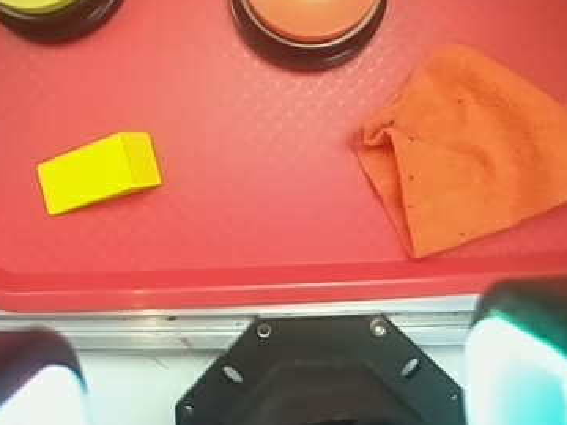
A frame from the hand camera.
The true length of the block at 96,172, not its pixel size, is 6.4 cm.
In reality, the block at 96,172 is 3.1 cm wide.
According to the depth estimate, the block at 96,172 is 26.9 cm from the camera.
